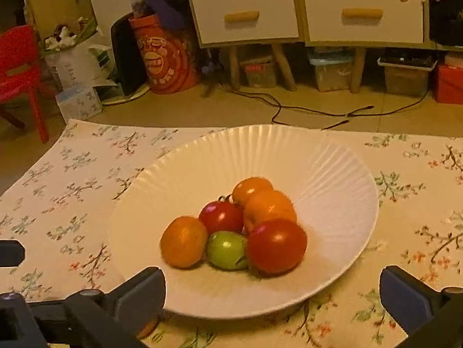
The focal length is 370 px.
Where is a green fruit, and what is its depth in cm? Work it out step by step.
Position in the image: (227, 250)
Opposite edges: (226, 231), (226, 270)
Apparent span = 270 - 231 = 39 px
Physical span ~ 2.7 cm
Depth = focal length * physical span / apparent span = 370 * 2.7 / 39 = 25.6 cm
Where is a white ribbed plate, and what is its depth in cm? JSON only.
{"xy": [335, 171], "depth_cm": 30.4}
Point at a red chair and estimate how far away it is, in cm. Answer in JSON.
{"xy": [10, 86], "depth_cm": 128.0}
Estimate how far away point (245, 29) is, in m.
1.141
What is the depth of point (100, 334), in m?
0.066
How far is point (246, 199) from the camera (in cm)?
29.4
